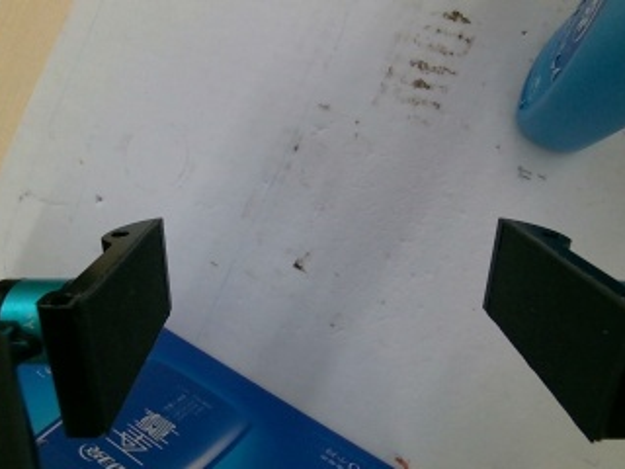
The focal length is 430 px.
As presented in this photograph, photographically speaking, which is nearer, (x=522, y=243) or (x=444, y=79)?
(x=522, y=243)

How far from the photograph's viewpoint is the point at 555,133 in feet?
0.732

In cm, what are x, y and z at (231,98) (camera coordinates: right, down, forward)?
(-5.5, -9.2, 28.6)

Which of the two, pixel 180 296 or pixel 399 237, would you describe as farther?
pixel 180 296

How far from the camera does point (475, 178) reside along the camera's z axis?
0.257 m

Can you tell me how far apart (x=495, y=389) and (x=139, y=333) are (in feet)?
0.750

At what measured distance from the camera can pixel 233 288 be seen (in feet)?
0.920

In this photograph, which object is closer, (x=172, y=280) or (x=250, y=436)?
(x=250, y=436)

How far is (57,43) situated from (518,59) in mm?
325

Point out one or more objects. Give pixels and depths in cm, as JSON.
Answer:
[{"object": "bottle", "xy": [606, 73], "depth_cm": 16.0}]

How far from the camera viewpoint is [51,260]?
1.004 feet

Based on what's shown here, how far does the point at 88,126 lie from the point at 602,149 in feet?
1.103

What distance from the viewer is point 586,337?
0.251 ft

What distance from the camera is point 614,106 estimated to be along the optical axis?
17.3cm

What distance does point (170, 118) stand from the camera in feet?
0.963

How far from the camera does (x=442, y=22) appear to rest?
0.867 ft

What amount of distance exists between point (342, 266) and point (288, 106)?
4.36 inches

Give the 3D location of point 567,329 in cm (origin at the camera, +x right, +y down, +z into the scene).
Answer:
(4.8, 1.8, 8.2)
